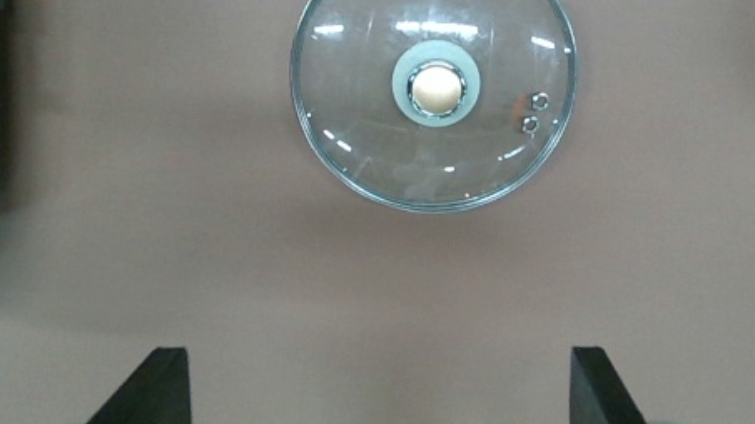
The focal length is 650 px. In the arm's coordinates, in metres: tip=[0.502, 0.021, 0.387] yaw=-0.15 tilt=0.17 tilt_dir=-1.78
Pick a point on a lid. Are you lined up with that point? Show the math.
Lid: at (435, 69)
Going straight down, the gripper lands at: (412, 87)
Error right in the image ≈ 0.017 m
Error up in the image ≈ 0.014 m
Image right, in the arm's axes = (cos(yaw), sin(yaw)) = (cos(-0.15), sin(-0.15)) = (0.989, -0.149)
Image up, in the arm's axes = (-sin(yaw), cos(yaw)) = (0.149, 0.989)
Move = error right × image right + error up × image up = 0.017 × (0.989, -0.149) + 0.014 × (0.149, 0.989) = (0.019, 0.011) m
Target = tip + move = (0.502, 0.021) + (0.019, 0.011) = (0.521, 0.032) m
Distance to move = √(0.019² + 0.011²) = 0.022 m
Lined up (within 0.02 m)? 0.022 ≥ 0.02, so no
